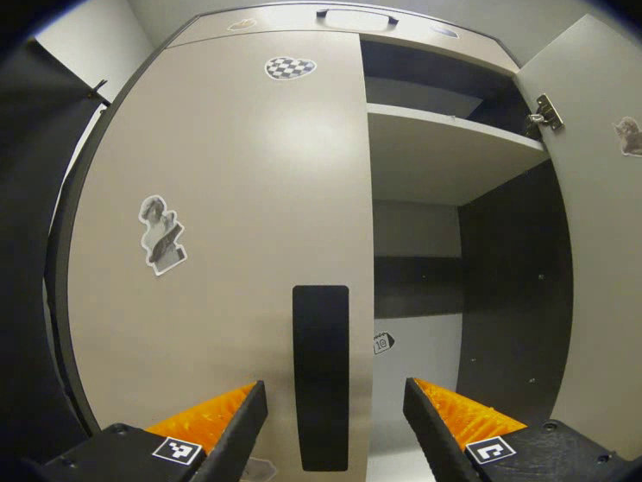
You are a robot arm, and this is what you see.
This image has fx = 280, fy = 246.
**Question:** Between the handle located at [320, 378] and the point at [474, 305], how far is it? Give it in centimetres.
**Answer:** Around 40.1 centimeters

**Question:** What margin of depth does the point at [377, 65] have over the point at [286, 228]? Give it in centimetres.
**Answer:** Around 12.1 centimeters

**Question:** How long would a straight line from the point at [286, 228] to the point at [377, 65] be? Give it in centimetres.
**Answer:** Around 30.2 centimeters

**Question:** How far is the handle located at [320, 378] from where the picture was taken? Give it in centimetres.
**Answer:** Around 12.6 centimeters

**Question:** At what distance from the camera does the point at [572, 332] appear? Give it in centimetres.
**Answer:** Around 18.3 centimeters

**Question:** What's the camera's distance to the point at [401, 220]? Give it in centimetres.
**Answer:** Around 48.1 centimeters

**Question:** Please report how much more distance separates the camera from the point at [474, 305] than from the point at [162, 194]. Give it in centimetres.
**Answer:** Around 24.6 centimeters

**Question:** Work out how far the point at [553, 206] is from the camera's viewpoint. Give it in centimetres.
**Answer:** Around 23.4 centimeters

